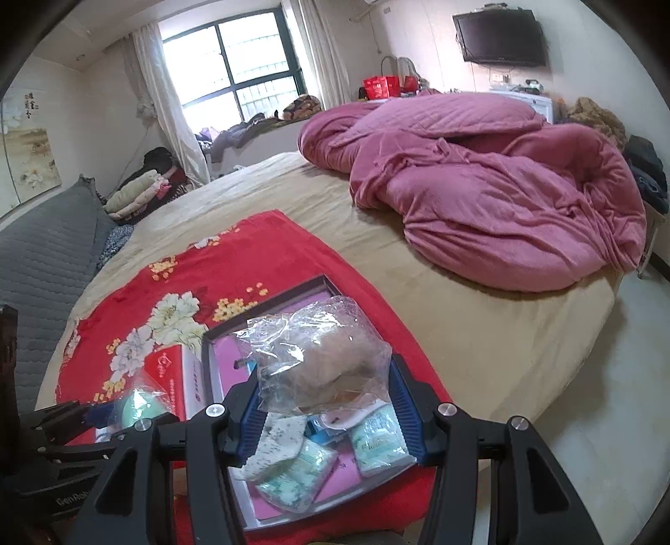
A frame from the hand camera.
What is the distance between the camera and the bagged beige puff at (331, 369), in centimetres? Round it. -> 10 centimetres
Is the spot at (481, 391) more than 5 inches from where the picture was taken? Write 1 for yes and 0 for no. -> 1
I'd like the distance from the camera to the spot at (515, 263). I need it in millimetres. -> 305 millimetres
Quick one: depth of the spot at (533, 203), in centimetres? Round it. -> 33 centimetres
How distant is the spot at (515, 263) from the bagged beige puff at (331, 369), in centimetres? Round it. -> 34 centimetres
